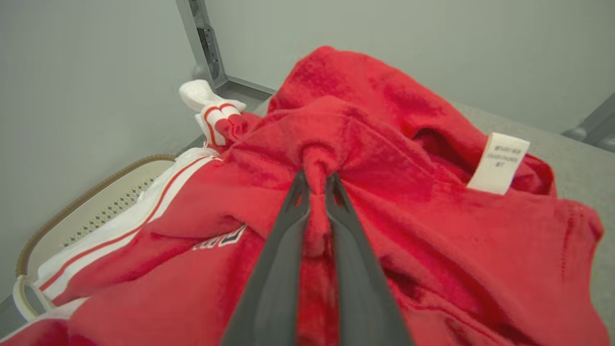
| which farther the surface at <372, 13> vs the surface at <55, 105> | The surface at <372, 13> |
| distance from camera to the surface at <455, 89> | 50.4 cm |
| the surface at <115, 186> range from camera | 44.5 cm |
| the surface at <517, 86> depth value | 44.8 cm |
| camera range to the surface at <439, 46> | 46.4 cm |
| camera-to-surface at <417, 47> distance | 48.3 cm |
